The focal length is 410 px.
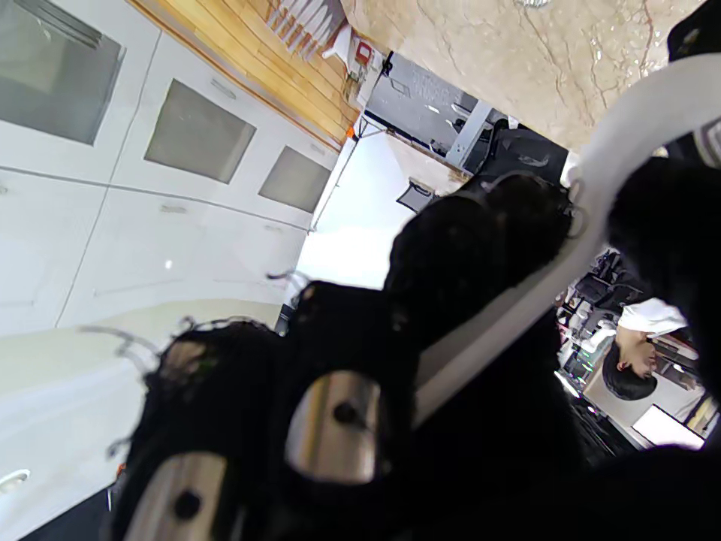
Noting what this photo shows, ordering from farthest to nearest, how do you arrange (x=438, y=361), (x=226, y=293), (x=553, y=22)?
(x=226, y=293) → (x=553, y=22) → (x=438, y=361)

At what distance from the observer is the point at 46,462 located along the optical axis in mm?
672

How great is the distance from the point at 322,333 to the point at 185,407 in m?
0.023

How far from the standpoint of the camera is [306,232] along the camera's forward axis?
3.612 feet

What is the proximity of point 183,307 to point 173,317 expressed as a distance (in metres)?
0.026

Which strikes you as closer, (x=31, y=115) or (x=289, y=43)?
(x=31, y=115)

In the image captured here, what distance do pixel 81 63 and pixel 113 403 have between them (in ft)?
1.853

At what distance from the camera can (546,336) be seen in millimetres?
79

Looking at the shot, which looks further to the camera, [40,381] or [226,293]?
[226,293]

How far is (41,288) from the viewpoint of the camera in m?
0.534

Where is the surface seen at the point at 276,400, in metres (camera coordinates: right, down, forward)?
(-0.013, 0.020, 0.064)

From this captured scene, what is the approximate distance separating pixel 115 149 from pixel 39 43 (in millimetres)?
145

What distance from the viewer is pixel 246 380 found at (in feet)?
0.218

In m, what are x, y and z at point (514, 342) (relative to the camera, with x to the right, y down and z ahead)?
(0.030, 0.014, 0.078)

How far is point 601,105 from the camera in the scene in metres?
0.568

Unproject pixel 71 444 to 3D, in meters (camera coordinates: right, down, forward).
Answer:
(-0.477, 0.288, 0.705)

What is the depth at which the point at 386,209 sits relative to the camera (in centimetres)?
400.4

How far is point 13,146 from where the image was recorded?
431 millimetres

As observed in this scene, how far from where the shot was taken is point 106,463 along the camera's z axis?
80.4 centimetres

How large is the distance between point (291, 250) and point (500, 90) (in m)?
0.612

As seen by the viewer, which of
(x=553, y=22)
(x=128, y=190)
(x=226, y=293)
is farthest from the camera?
(x=226, y=293)

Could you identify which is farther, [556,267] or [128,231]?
[128,231]

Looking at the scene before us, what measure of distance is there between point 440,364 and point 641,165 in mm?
59
